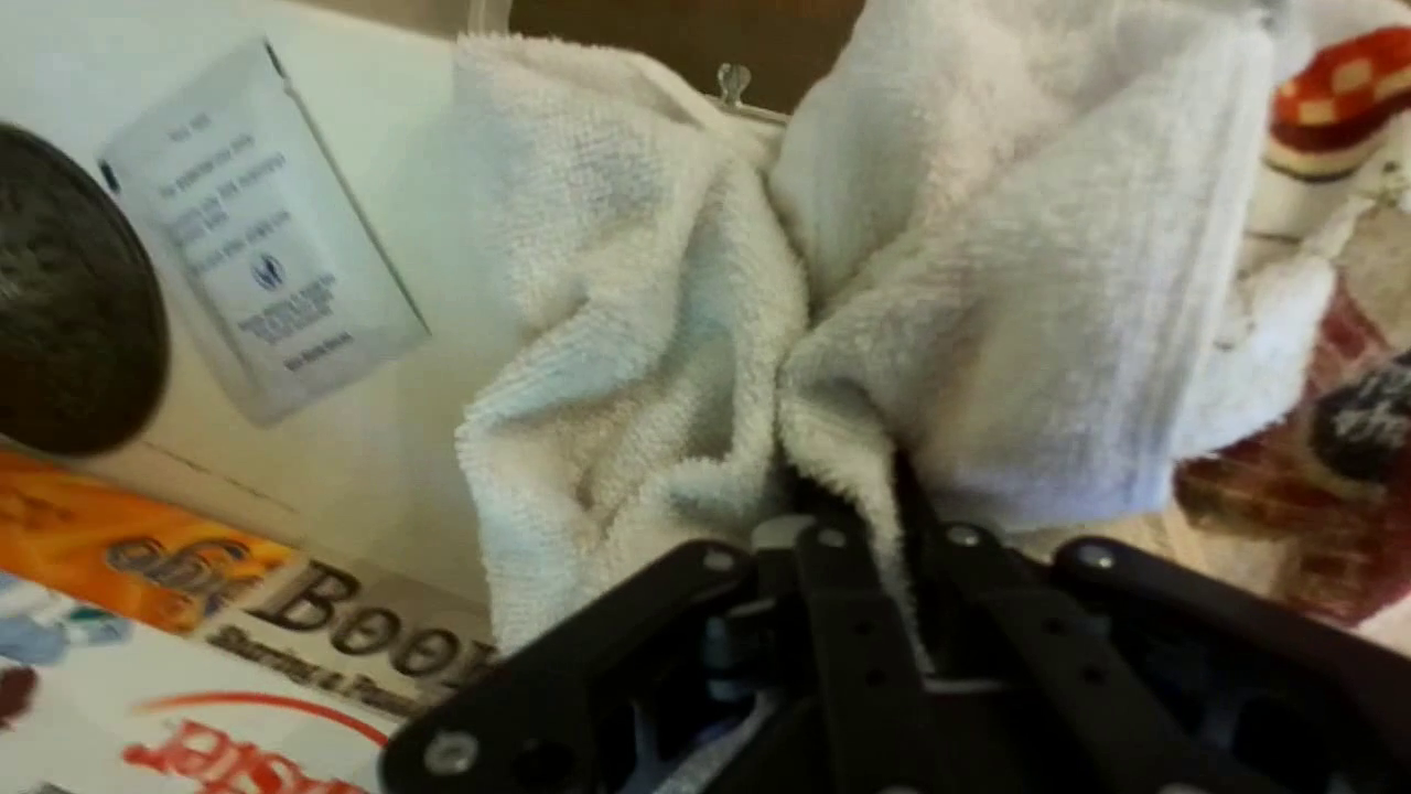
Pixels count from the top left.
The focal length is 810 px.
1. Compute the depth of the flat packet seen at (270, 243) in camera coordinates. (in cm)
It's roughly 20.4 centimeters from the lens.
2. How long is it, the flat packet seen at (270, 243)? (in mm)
Maybe 80 millimeters.
